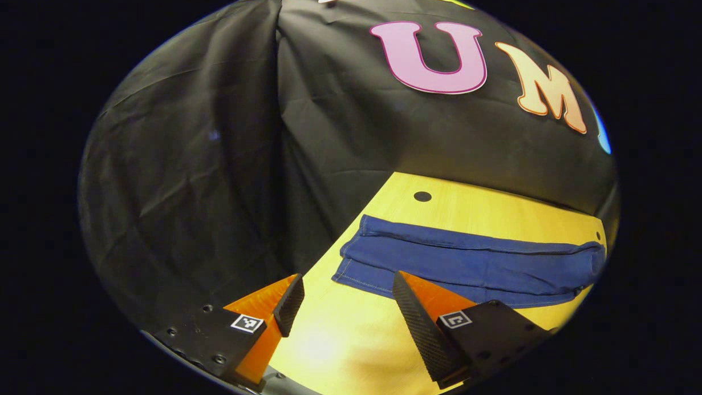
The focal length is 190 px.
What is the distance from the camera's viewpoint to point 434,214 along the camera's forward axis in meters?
0.459

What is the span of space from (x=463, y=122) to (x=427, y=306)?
524 millimetres

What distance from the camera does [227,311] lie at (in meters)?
0.059

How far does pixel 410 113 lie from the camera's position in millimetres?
477

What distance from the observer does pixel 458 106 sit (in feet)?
1.243

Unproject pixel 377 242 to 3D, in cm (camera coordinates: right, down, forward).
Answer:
(6.0, 11.4, 39.2)

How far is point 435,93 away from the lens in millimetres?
390

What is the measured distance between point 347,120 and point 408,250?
51.4 centimetres

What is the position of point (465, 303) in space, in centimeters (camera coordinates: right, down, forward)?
(6.9, 7.1, 7.5)

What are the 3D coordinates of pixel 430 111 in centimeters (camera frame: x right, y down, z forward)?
(23.1, -28.4, 43.7)

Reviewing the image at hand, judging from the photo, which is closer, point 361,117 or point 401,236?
point 401,236

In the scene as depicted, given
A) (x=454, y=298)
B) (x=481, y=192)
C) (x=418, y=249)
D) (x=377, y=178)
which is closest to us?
(x=454, y=298)

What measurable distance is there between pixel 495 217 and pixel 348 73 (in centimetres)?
66.4

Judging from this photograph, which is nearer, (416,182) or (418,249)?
(418,249)

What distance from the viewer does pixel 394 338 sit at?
0.626 feet

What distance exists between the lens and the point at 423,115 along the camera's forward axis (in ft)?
1.504

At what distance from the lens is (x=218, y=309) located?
0.059 metres

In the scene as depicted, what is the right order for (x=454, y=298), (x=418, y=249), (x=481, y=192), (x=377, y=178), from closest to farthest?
(x=454, y=298)
(x=418, y=249)
(x=481, y=192)
(x=377, y=178)

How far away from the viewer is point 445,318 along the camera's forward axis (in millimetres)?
60

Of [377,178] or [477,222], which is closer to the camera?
[477,222]

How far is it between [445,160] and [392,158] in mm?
184

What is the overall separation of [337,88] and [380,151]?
297 mm

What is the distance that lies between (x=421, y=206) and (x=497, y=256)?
272mm
